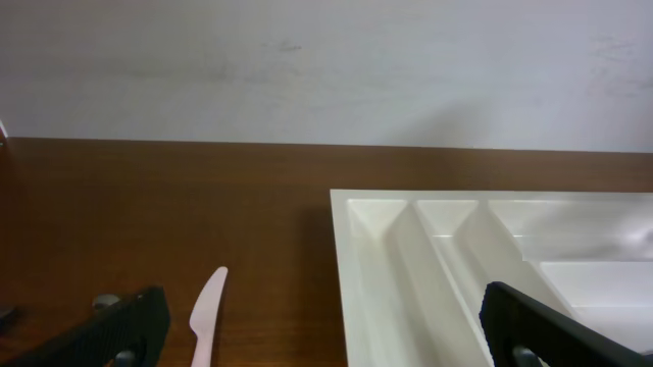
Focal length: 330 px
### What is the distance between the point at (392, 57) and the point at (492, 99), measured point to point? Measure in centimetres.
Straight line: 20.1 cm.

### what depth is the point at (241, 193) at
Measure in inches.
Maybe 17.9 in.

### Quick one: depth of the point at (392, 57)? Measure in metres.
It's about 0.553 m away.

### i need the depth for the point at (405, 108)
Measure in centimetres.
59.4 cm.

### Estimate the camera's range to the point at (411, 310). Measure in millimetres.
About 304 mm.

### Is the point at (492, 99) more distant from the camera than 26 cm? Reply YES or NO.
YES

